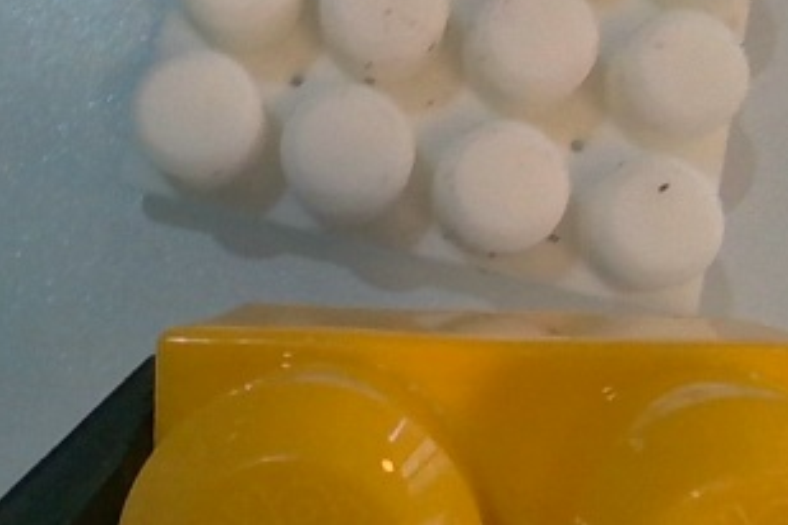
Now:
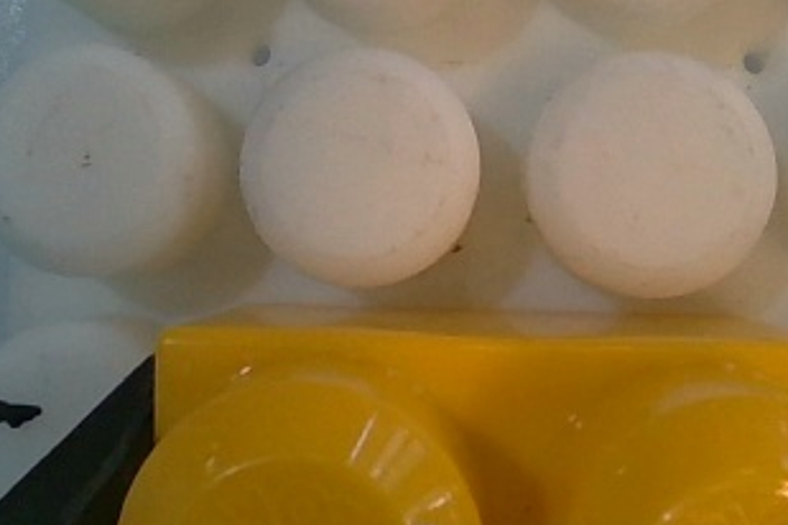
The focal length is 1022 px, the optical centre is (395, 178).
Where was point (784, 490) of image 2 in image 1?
moved
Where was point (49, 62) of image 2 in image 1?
out of view
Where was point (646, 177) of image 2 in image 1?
out of view
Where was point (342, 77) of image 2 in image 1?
out of view
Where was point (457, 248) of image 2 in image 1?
out of view
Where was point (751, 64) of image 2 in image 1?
out of view
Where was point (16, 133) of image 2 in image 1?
out of view
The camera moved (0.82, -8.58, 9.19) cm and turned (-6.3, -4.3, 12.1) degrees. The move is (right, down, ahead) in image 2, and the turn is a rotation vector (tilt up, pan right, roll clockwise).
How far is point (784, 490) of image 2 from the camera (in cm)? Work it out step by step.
Same point in image 1: it moved, so can't triangulate
Depth by eye ≈ 6.5 cm
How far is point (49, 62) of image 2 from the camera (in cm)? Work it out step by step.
Same point in image 1: out of view, so can't triangulate
Depth by eye ≈ 11.3 cm
